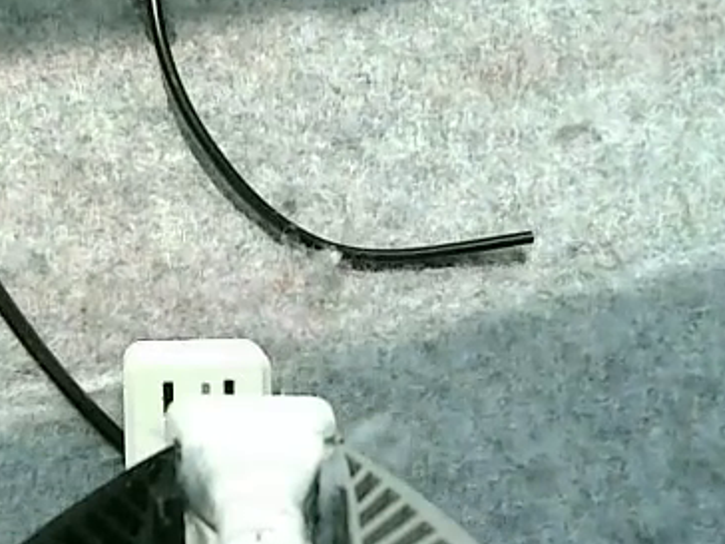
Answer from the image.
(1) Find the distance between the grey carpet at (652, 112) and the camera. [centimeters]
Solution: Estimated at 26.8 centimeters.
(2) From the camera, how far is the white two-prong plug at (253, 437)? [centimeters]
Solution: I'd say 13.0 centimeters.
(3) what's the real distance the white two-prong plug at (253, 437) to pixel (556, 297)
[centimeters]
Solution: Somewhere around 13.3 centimeters.
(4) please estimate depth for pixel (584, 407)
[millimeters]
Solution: 240 millimeters, roughly.
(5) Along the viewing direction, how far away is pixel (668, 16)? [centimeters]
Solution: Depth: 27.7 centimeters.
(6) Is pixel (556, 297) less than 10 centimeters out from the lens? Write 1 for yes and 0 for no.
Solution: 0
